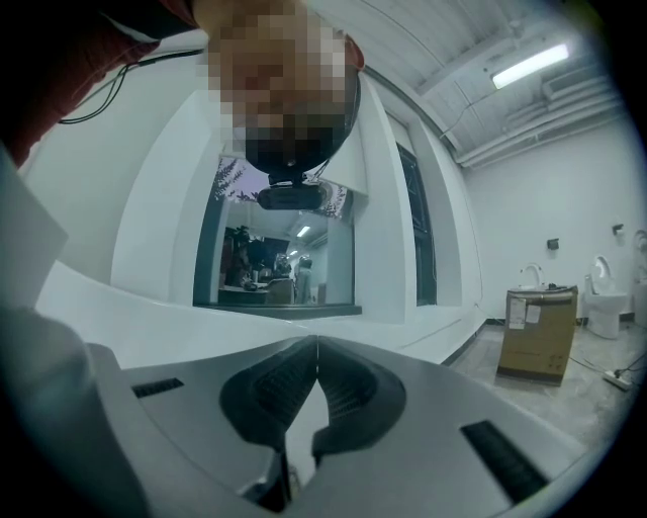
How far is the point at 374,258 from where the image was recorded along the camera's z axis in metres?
0.762

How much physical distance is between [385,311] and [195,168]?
896 mm

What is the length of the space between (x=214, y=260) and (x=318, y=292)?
2.073 feet

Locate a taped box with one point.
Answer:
(538, 331)

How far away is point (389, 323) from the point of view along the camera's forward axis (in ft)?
2.056

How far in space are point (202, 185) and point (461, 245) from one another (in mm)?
1707

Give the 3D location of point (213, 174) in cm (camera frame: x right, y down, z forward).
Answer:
(-42.8, -34.4, 49.7)

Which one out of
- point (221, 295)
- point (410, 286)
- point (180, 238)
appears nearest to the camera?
point (180, 238)

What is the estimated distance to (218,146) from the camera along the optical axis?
0.456m

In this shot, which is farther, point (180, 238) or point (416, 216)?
point (416, 216)

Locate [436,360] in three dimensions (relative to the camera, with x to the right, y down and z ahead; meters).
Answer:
(0.685, 0.596, 0.677)

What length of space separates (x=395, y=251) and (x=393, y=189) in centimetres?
30.7

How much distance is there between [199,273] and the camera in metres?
0.657

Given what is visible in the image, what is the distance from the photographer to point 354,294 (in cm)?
88.7

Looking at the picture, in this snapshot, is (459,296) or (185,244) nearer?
(185,244)

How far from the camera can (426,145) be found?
3.954 feet

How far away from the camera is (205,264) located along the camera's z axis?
68.3 centimetres

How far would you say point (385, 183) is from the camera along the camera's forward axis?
0.713m

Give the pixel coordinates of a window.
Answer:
(283,243)
